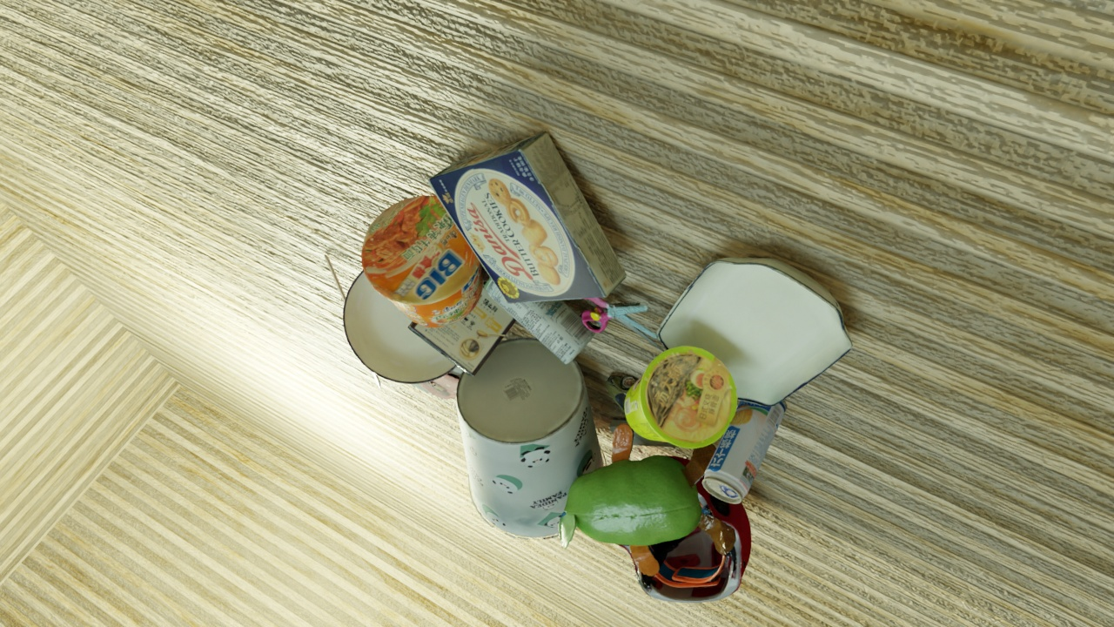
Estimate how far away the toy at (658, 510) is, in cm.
110.8
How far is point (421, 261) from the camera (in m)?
0.963
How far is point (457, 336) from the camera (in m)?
1.084
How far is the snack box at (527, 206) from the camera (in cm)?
88.1
